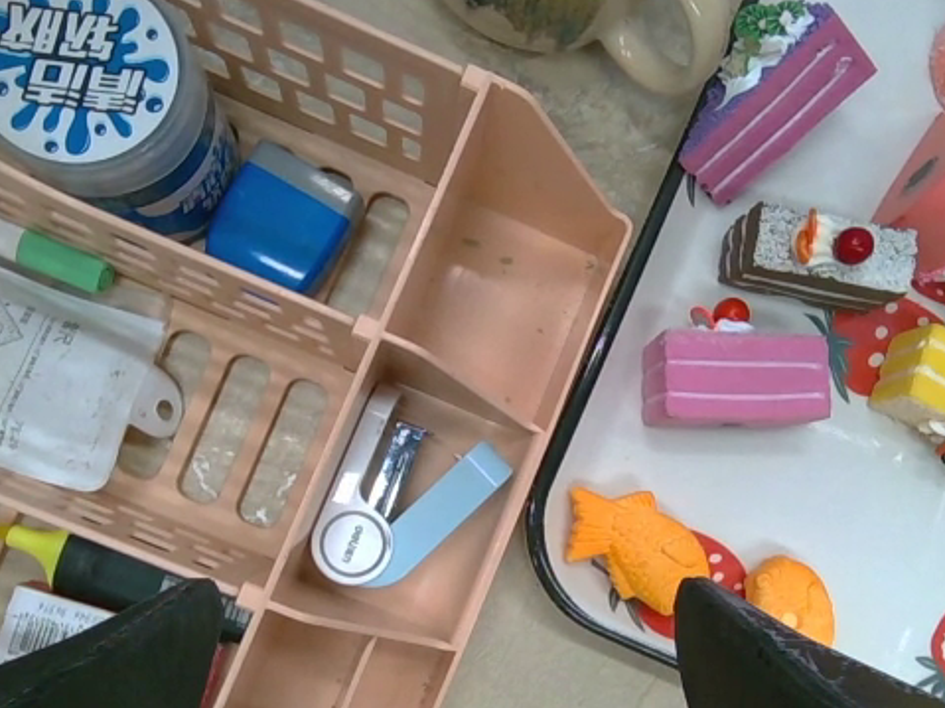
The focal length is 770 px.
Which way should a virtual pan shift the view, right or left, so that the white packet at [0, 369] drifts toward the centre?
Left.

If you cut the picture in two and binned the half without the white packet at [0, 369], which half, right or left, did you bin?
Right.

